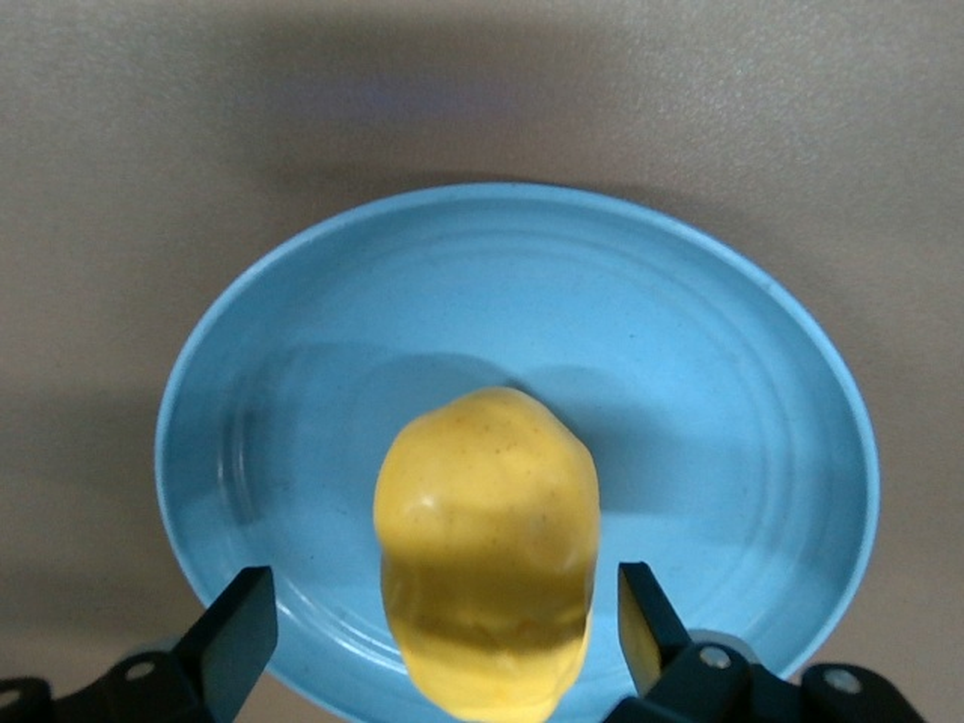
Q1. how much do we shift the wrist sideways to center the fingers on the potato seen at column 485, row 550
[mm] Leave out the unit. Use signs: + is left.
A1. -11

